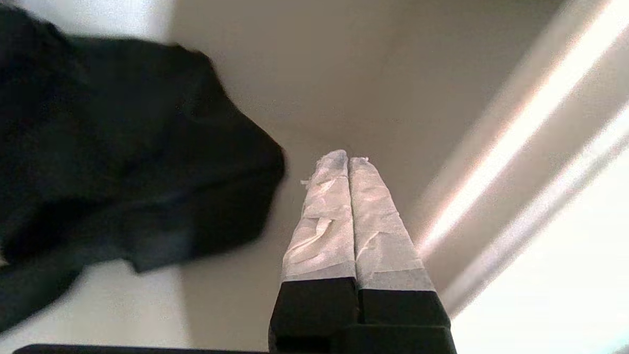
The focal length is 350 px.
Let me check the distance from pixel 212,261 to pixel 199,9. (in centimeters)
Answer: 39.5 cm
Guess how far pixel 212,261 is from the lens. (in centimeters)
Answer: 41.3 cm
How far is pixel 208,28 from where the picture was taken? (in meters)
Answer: 0.564 m
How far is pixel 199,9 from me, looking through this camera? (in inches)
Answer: 21.6 in
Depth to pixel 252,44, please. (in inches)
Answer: 23.4 in
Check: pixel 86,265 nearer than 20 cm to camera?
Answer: nope
